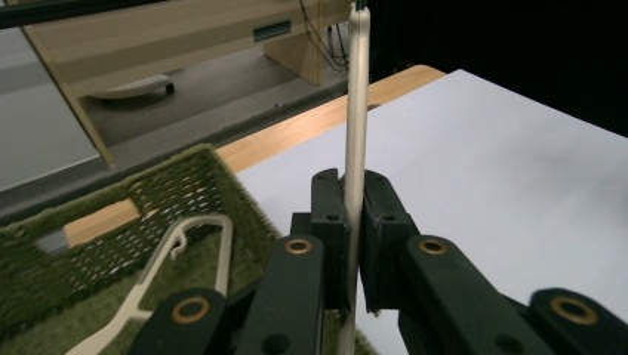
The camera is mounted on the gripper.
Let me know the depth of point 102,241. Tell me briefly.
0.320 m.

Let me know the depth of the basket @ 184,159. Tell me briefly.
0.330 m.

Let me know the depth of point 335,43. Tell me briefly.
1.940 m.

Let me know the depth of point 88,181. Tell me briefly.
1.319 m.

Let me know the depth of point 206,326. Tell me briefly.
0.054 m.

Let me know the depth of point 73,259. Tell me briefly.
0.311 m.

